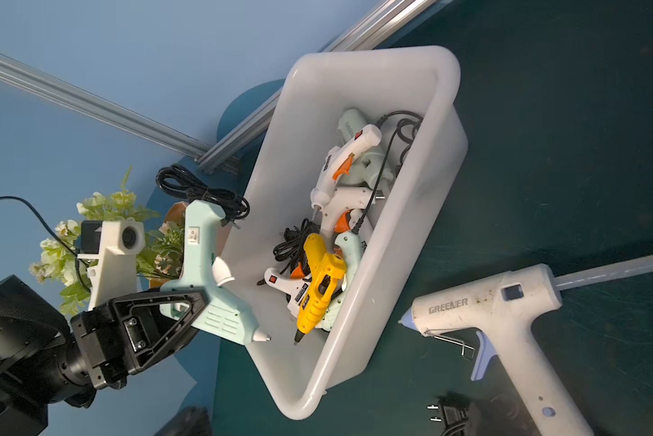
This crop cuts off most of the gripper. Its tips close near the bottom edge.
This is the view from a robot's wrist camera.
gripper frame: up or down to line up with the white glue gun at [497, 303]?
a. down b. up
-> a
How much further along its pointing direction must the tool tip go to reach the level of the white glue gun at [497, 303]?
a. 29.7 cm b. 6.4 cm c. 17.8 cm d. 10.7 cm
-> c
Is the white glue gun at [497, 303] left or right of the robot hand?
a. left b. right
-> b
